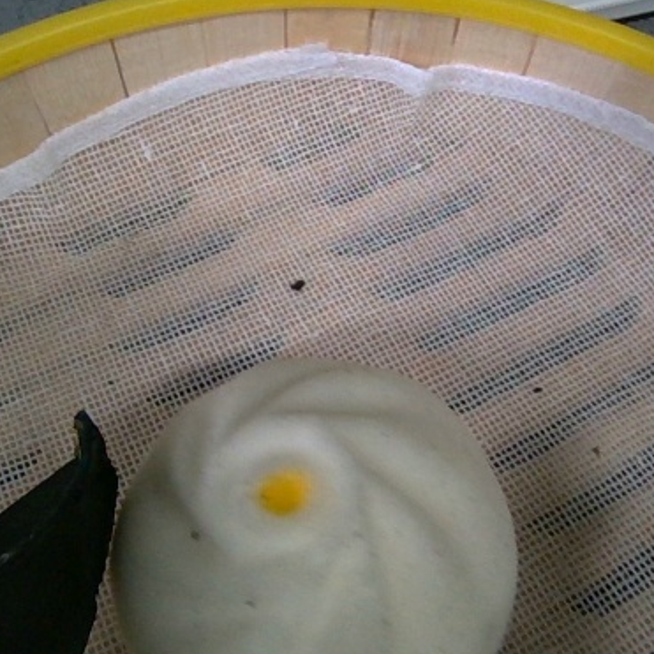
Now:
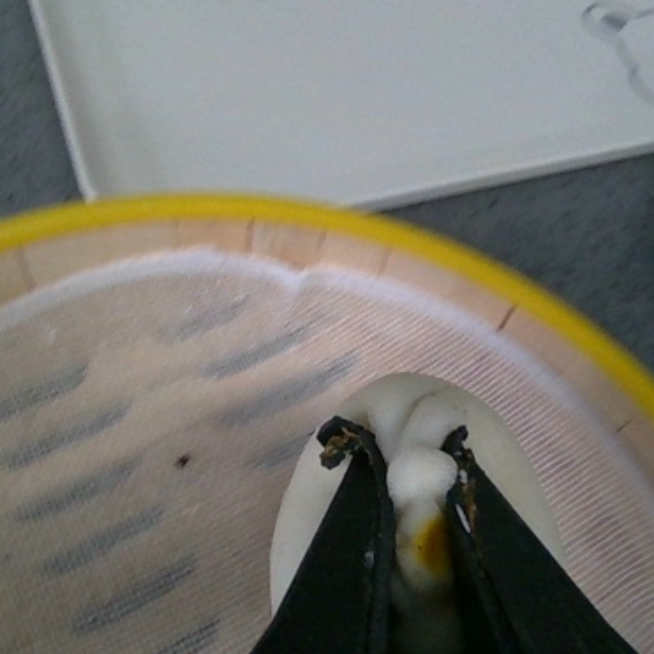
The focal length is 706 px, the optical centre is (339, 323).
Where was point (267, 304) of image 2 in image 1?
[387, 112]
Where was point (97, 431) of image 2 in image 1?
[203, 255]
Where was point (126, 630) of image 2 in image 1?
hidden
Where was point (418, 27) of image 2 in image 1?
out of view
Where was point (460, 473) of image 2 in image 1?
on the gripper
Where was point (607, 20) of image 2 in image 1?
out of view
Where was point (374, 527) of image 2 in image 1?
on the gripper
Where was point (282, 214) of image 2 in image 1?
out of view
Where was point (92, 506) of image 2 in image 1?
[201, 332]
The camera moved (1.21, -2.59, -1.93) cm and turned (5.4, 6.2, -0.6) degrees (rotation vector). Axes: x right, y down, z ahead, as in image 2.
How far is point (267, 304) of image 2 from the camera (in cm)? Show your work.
In image 1: (387, 112)
Lens distortion: small
Corrected for the turn = (387, 112) rotated by (-5.4, -6.2, 0.6) degrees = (312, 183)
Shift in y = 183 − 304 = -121 px
Pixels from centre = 183 − 323 = -140 px
Depth = (focal length × move down − pixels from centre × move ahead) / shift = (706 × (-2.59) − (-140) × (-1.93)) / (-121) = (-1828.54 − 270.2) / (-121) = -2098.74 / (-121) = 17.3 cm
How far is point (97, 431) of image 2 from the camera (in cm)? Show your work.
In image 1: (203, 255)
Lens distortion: small
Corrected for the turn = (203, 255) rotated by (-5.4, -6.2, 0.6) degrees = (123, 319)
Shift in y = 319 − 431 = -112 px
Pixels from centre = 319 − 323 = -4 px
Depth = (focal length × move down − pixels from centre × move ahead) / shift = (706 × (-2.59) − (-4) × (-1.93)) / (-112) = (-1828.54 − 7.72) / (-112) = -1836.26 / (-112) = 16.4 cm
